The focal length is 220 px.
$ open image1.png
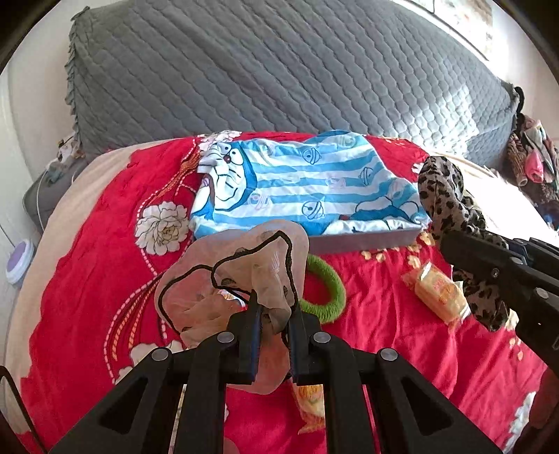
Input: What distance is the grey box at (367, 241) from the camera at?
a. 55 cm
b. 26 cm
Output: b
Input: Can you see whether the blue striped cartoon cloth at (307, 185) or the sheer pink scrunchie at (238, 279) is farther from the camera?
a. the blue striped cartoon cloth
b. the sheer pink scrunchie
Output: a
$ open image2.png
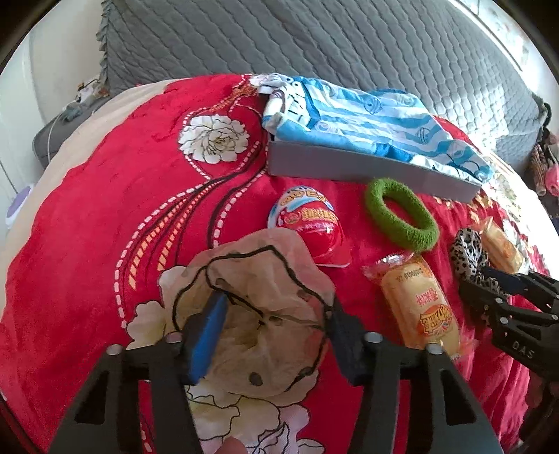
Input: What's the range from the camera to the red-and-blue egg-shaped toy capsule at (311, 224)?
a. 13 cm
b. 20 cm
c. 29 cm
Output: a
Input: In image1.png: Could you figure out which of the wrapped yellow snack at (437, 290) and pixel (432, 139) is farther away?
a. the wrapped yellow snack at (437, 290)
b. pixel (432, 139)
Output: b
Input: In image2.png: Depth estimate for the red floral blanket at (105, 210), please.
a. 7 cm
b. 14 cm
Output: b
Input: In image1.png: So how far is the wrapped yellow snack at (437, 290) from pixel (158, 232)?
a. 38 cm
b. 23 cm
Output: a
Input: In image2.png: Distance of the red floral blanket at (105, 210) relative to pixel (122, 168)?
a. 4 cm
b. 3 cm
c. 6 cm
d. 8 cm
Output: c
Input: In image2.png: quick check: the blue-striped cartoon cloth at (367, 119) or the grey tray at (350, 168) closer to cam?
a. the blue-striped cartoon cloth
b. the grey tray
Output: b
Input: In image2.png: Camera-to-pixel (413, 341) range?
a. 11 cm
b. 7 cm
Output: a
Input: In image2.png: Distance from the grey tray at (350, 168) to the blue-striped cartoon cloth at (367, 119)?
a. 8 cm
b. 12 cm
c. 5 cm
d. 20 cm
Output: d
